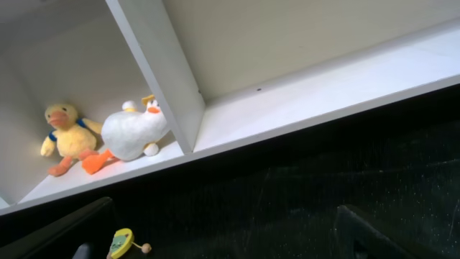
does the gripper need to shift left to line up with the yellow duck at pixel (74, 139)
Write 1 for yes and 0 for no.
1
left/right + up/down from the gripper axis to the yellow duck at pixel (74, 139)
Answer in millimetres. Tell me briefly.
It's 286 millimetres to the left and 141 millimetres down.
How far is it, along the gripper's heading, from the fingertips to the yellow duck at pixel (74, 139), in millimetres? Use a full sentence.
The along-axis distance from the fingertips to the yellow duck at pixel (74, 139) works out to 288 millimetres.
